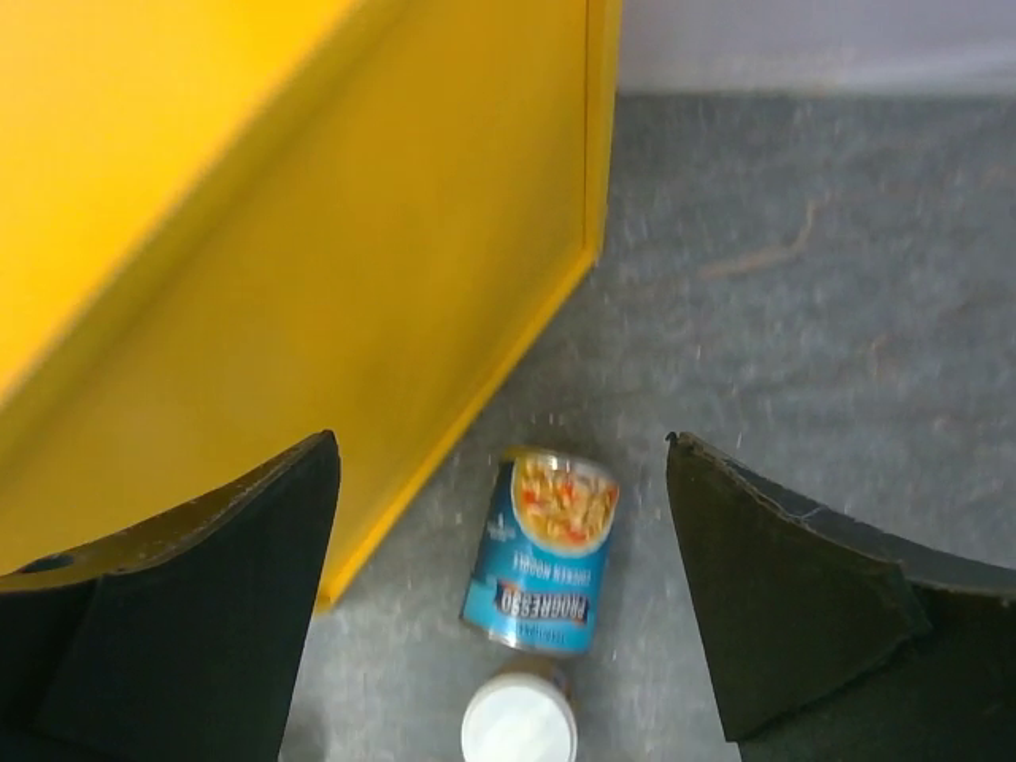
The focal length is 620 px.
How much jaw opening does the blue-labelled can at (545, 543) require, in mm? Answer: About 76 millimeters.
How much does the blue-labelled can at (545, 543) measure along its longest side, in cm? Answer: About 11.4 centimeters.
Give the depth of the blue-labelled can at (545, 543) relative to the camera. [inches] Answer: About 14.4 inches.
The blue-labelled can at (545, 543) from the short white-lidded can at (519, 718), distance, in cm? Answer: About 9.9 centimeters.
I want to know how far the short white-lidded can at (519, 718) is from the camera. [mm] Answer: About 351 millimeters.
